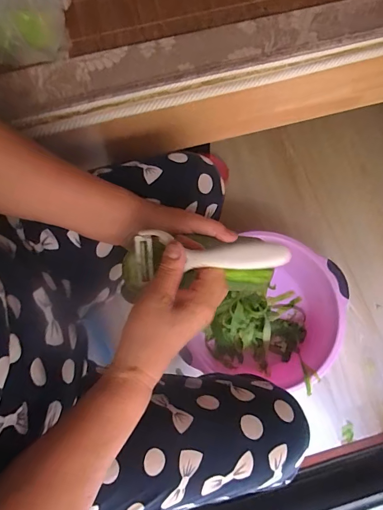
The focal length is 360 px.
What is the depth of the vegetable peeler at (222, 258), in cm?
33.7
